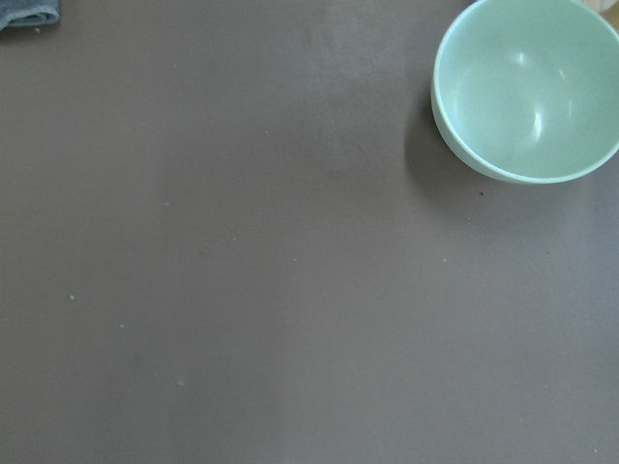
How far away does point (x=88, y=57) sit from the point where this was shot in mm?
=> 343 millimetres.
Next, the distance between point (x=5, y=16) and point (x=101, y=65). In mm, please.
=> 75 millimetres.
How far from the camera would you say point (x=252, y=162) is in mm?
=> 337 millimetres.
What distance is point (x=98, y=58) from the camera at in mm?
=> 344 millimetres.
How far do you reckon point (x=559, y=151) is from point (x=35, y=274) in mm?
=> 387 millimetres.
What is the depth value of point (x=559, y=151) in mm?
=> 318 millimetres.
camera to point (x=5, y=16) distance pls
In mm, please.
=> 330 millimetres.
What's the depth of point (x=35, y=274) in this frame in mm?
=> 324 millimetres.
